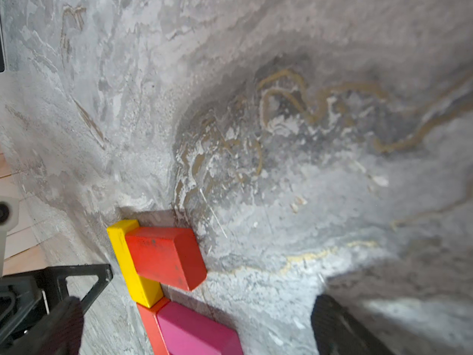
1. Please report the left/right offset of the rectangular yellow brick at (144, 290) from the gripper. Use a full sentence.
Measured sideways from the fingers, the position of the rectangular yellow brick at (144, 290) is 41 millimeters to the left.
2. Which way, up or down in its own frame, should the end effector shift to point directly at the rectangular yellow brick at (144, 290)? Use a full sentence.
To aim directly at the rectangular yellow brick at (144, 290), the end effector must shift, in its own frame, down.
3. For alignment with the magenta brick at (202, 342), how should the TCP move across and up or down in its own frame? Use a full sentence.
The sideways and vertical offset from the gripper's axis to the magenta brick at (202, 342) is 1 millimeter to the right and 58 millimeters down.
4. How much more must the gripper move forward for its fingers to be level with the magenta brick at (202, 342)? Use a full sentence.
Measured along the approach axis, the fingertips are short of the magenta brick at (202, 342) by 24 millimeters.
